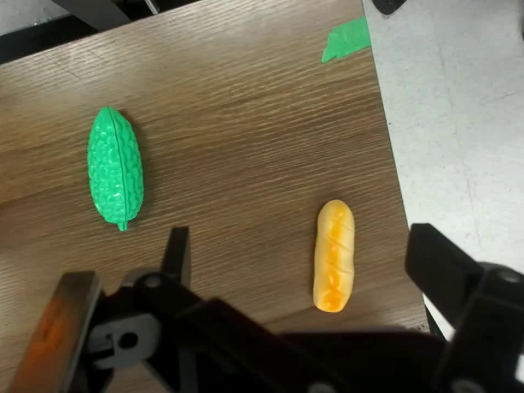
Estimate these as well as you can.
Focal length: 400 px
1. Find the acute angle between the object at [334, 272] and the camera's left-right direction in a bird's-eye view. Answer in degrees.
88°
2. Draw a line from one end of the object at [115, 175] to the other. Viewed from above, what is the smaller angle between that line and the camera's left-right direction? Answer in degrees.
87°
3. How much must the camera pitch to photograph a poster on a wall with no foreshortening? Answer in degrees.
76°
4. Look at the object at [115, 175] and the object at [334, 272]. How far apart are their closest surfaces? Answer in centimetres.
15 cm
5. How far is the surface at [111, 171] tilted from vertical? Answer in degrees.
83°
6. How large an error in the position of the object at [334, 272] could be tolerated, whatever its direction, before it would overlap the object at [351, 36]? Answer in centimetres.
11 cm
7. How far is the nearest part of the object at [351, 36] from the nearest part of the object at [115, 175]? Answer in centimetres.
16 cm
